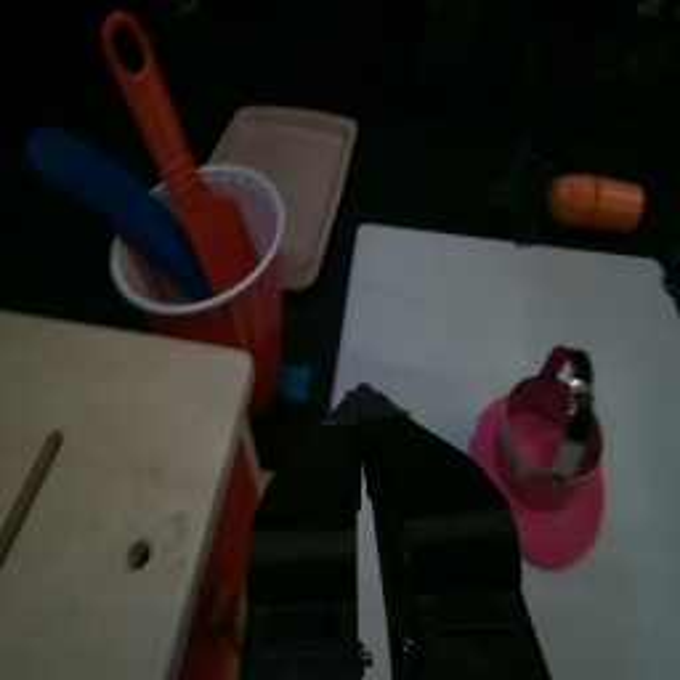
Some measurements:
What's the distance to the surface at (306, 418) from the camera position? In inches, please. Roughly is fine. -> About 12 in.
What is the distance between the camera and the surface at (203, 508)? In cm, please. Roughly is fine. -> About 16 cm.
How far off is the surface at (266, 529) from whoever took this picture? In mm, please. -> About 73 mm.
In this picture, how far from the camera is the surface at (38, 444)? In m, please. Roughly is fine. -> About 0.17 m.
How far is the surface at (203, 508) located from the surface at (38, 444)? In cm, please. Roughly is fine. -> About 8 cm.
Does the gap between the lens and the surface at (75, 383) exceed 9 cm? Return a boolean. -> True
